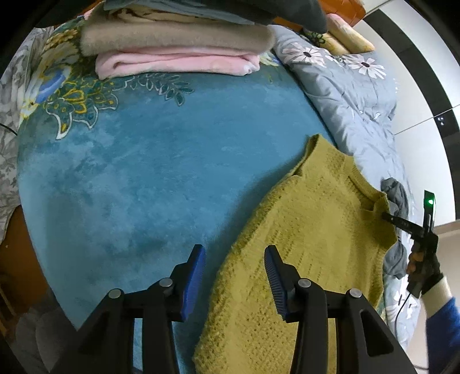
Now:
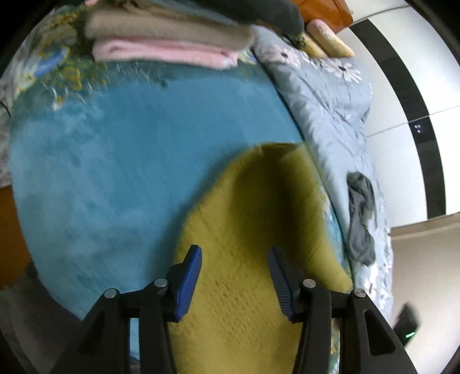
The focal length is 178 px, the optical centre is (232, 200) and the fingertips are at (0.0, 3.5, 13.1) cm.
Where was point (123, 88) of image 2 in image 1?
[133, 106]
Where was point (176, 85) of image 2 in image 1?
[194, 98]
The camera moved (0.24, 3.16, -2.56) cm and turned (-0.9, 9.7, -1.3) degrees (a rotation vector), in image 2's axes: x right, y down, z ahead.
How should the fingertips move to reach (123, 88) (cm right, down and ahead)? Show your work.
In image 1: (133, 106)
Lens distortion: too large to triangulate
Depth by eye: about 17.4 cm
Right of the camera: about -15.0 cm
Down from the camera: about -15.5 cm
From the fingertips = (right, down, depth) - fingertips = (-15.0, -15.5, 17.4) - (0.0, 3.5, 13.1) = (-15.0, -19.0, 4.3) cm
Between the fingers? no
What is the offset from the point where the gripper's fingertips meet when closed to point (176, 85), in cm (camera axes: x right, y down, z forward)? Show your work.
In image 1: (194, 98)
Lens distortion: too large to triangulate
Depth by eye: about 22.7 cm
Right of the camera: about -8.7 cm
Down from the camera: about -18.1 cm
From the fingertips = (right, down, depth) - fingertips = (-8.7, -18.1, 22.7) - (0.0, 3.5, 13.1) = (-8.7, -21.6, 9.6) cm
Between the fingers? no
